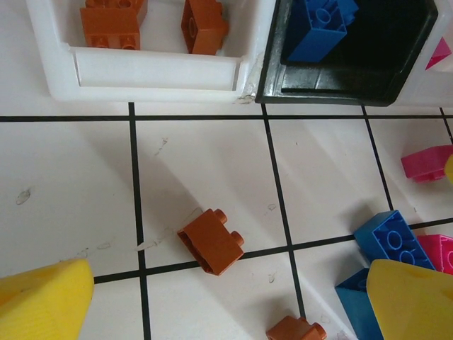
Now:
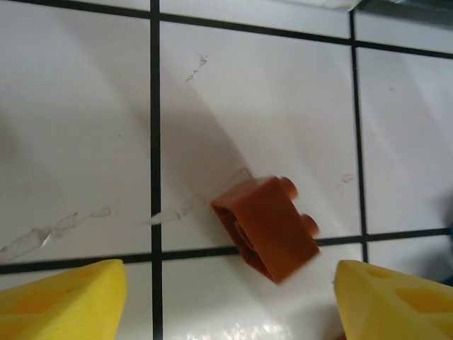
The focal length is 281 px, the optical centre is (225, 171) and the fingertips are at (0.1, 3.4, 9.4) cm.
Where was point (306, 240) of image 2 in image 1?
[233, 246]
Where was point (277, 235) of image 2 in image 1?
[214, 244]
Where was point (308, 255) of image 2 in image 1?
[236, 255]
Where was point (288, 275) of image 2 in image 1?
[224, 269]
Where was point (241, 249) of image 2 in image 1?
[199, 261]
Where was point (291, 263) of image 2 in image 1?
[225, 261]
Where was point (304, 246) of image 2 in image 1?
[233, 250]
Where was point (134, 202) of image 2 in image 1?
[126, 237]
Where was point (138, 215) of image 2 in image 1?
[128, 245]
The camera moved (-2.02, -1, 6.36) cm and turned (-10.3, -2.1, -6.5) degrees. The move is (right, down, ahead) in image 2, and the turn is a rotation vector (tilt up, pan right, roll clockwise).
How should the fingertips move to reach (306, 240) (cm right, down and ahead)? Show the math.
In image 1: (233, 246)
Lens distortion: small
With the camera's turn undone = (233, 246) rotated by (10.3, 2.1, 6.5) degrees = (237, 195)
Shift in x = 237 - 306 = -69 px
Pixels from centre = 237 - 225 = 12 px
Depth = (focal length * move right - pixels from centre * move ahead) / shift = (281 * (-2.02) - 12 * 6.36) / (-69) = (-567.62 - 76.32) / (-69) = -643.94 / (-69) = 9.3 cm
Right of the camera = (x - centre x) * depth / focal length = (306 - 225) * 9.3 / 281 = 2.7 cm
Down from the camera = (y - centre y) * depth / focal length = (240 - 171) * 9.3 / 281 = 2.3 cm
Offset = (right, down, depth) - fingertips = (2.7, 2.3, 9.3) - (0.1, 3.4, 9.4) = (2.6, -1.1, -0.1) cm
Between the fingers? maybe
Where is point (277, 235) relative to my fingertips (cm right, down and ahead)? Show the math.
In image 1: (214, 244)
Lens distortion: small
With the camera's turn undone = (214, 244) rotated by (10.3, 2.1, 6.5) degrees = (219, 191)
Shift in x = 219 - 277 = -58 px
Pixels from centre = 219 - 225 = -6 px
Depth = (focal length * move right - pixels from centre * move ahead) / shift = (281 * (-2.02) - (-6) * 6.36) / (-58) = (-567.62 - (-38.16)) / (-58) = -529.46 / (-58) = 9.1 cm
Right of the camera = (x - centre x) * depth / focal length = (277 - 225) * 9.1 / 281 = 1.7 cm
Down from the camera = (y - centre y) * depth / focal length = (235 - 171) * 9.1 / 281 = 2.1 cm
Offset = (right, down, depth) - fingertips = (1.7, 2.1, 9.1) - (0.1, 3.4, 9.4) = (1.6, -1.3, -0.3) cm
Between the fingers? maybe
